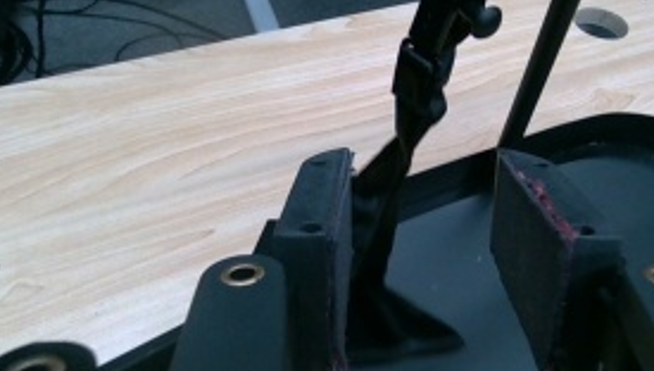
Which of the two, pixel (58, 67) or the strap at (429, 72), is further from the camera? pixel (58, 67)
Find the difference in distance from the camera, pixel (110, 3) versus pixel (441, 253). approx. 122 centimetres
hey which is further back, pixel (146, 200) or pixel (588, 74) pixel (588, 74)
